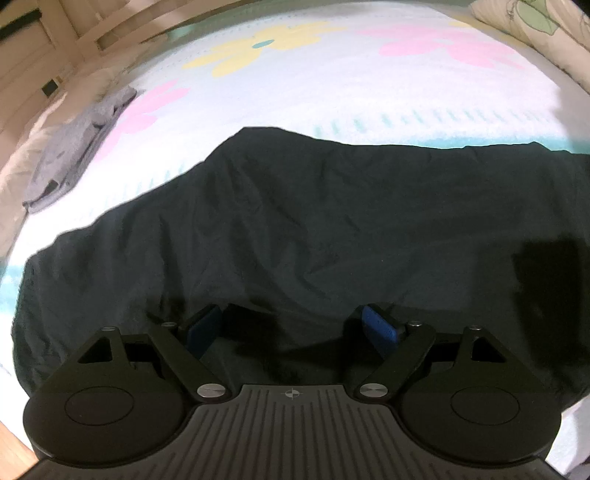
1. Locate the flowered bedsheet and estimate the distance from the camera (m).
(331, 73), 0.31 metres
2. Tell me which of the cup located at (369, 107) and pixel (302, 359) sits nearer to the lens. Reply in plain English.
I can't see the cup here.
